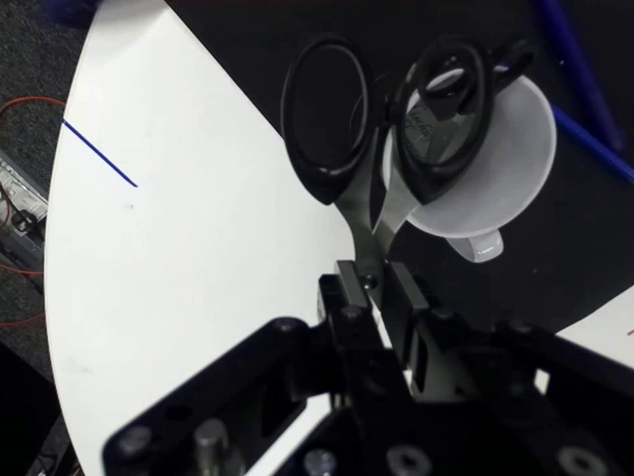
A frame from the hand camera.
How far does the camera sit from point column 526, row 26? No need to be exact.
Around 12 inches.
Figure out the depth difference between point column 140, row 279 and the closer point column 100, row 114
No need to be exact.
Around 2 inches.
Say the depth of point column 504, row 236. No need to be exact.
Around 14 inches.
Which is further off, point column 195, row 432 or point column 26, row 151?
Point column 26, row 151.
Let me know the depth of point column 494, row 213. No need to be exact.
Around 10 inches.
